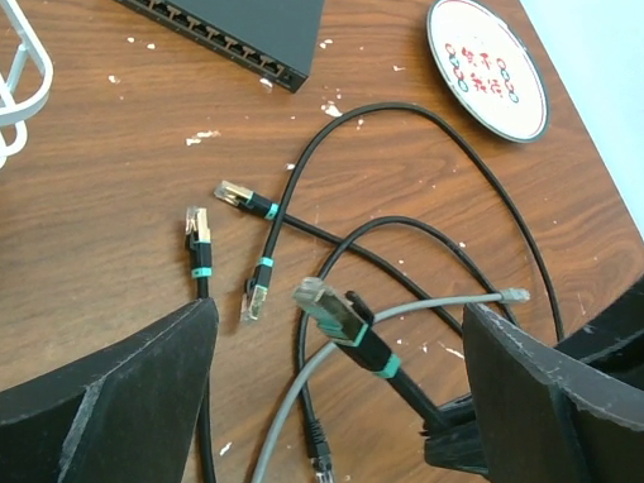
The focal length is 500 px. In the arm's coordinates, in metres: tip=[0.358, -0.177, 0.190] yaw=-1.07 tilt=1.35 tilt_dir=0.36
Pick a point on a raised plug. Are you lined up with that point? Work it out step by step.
Raised plug: at (322, 305)
Spot straight below the gripper: (335, 313)
Offset right in the picture ≈ -0.005 m
Offset up in the picture ≈ 0.002 m
Picture right, in the arm's axes = (cos(yaw), sin(yaw)) = (cos(-1.07), sin(-1.07)) = (0.480, -0.877)
Picture up, in the arm's axes = (-sin(yaw), cos(yaw)) = (0.877, 0.480)
Move = offset right × picture right + offset up × picture up = -0.005 × (0.480, -0.877) + 0.002 × (0.877, 0.480) = (-0.001, 0.005) m
Goal = tip + move = (0.358, -0.177) + (-0.001, 0.005) = (0.357, -0.172) m
Distance to move = √((-0.001)² + 0.005²) = 0.005 m
Lined up (within 0.02 m)? 0.005 < 0.02, so yes
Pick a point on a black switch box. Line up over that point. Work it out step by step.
Black switch box: at (211, 1)
Spot straight below the gripper: (335, 313)
Offset right in the picture ≈ -0.030 m
Offset up in the picture ≈ 0.273 m
Picture right, in the arm's axes = (cos(yaw), sin(yaw)) = (cos(-1.07), sin(-1.07)) = (0.480, -0.877)
Picture up, in the arm's axes = (-sin(yaw), cos(yaw)) = (0.877, 0.480)
Move = offset right × picture right + offset up × picture up = -0.030 × (0.480, -0.877) + 0.273 × (0.877, 0.480) = (0.225, 0.157) m
Goal = tip + move = (0.358, -0.177) + (0.225, 0.157) = (0.583, -0.020) m
Distance to move = √(0.225² + 0.157²) = 0.274 m
Already lined up (within 0.02 m)? 0.274 ≥ 0.02, so no
